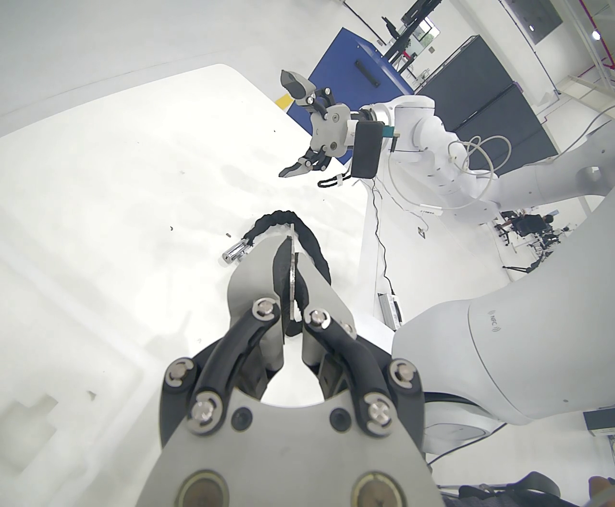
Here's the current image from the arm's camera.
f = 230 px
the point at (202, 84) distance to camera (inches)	21
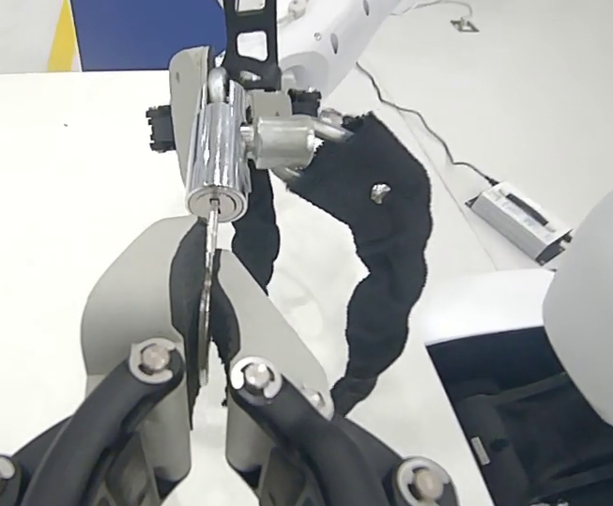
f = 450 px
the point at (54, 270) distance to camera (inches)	16
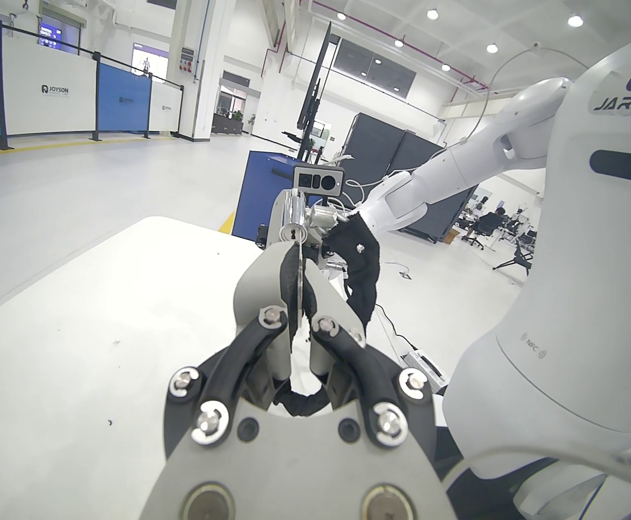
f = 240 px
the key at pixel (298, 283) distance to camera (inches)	5
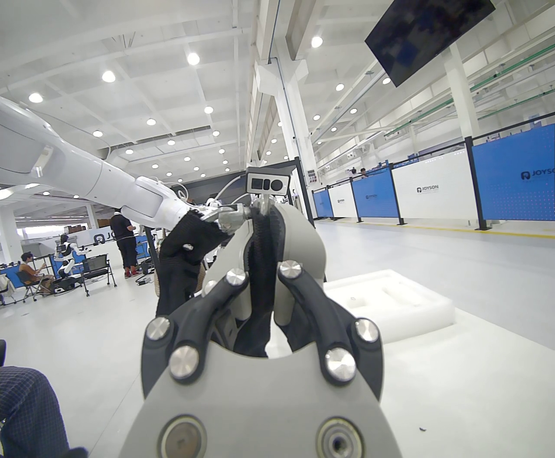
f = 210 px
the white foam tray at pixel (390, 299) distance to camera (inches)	17
